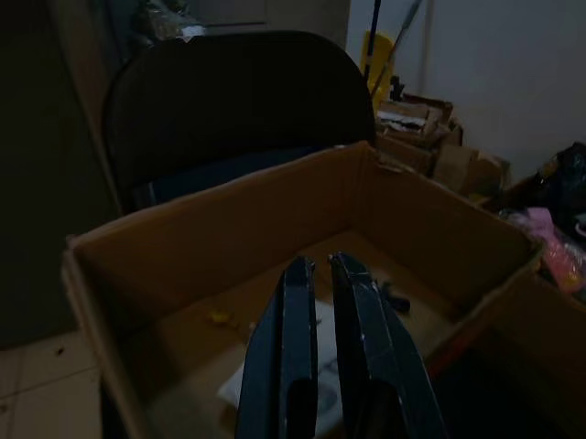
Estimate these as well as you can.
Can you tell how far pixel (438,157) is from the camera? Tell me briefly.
The depth of pixel (438,157) is 1.18 meters.
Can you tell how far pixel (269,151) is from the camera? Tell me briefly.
The depth of pixel (269,151) is 0.58 meters.
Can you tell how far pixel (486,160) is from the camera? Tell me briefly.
The depth of pixel (486,160) is 1.12 meters.
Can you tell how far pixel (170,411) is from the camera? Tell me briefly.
The depth of pixel (170,411) is 0.43 meters.
